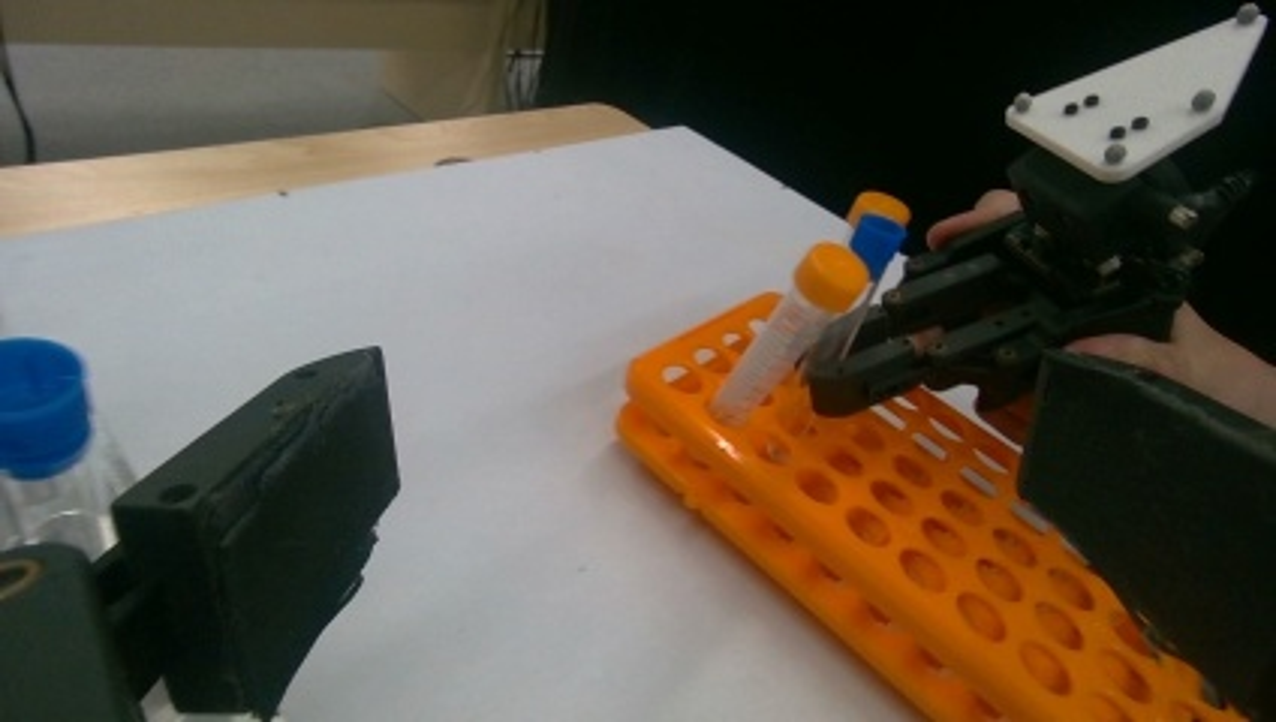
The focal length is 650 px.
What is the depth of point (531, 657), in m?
0.214
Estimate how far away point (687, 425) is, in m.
0.253
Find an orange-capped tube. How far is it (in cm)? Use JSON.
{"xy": [832, 275], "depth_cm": 19.5}
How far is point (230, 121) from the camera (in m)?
1.737
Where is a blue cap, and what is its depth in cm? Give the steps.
Location: (40, 368)
Edges: (45, 341), (45, 476)
Size in pixels = 476 - 341 = 135 px
Actual size ≈ 2.2 cm
Depth = focal length × actual size / size in pixels = 650 × 2.2 / 135 = 10.6 cm
